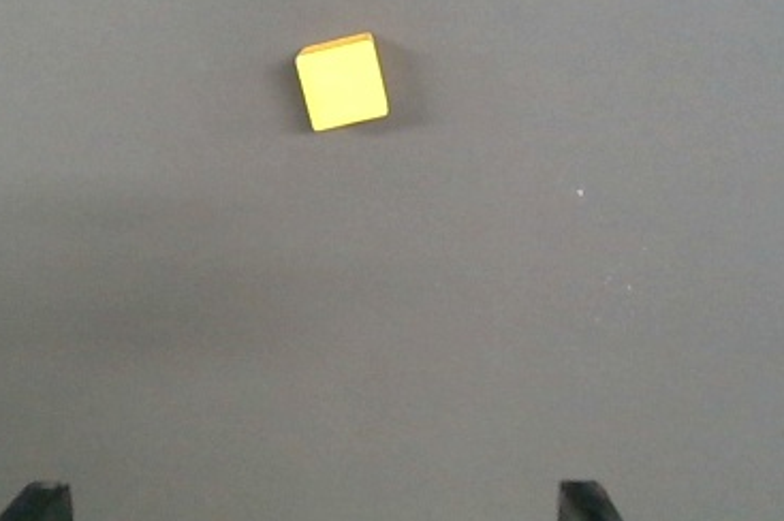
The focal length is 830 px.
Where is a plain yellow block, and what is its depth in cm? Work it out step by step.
Pixel: (340, 71)
Edge pixels: (332, 42), (351, 123)
Size in the image = sqrt((351 - 332)^2 + (123 - 42)^2) = 83 px
Actual size: about 5.3 cm
Depth = focal length * actual size / size in the image = 830 * 5.3 / 83 = 53.0 cm
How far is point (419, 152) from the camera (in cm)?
59.4
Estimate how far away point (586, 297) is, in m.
0.62
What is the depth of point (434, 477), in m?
0.67
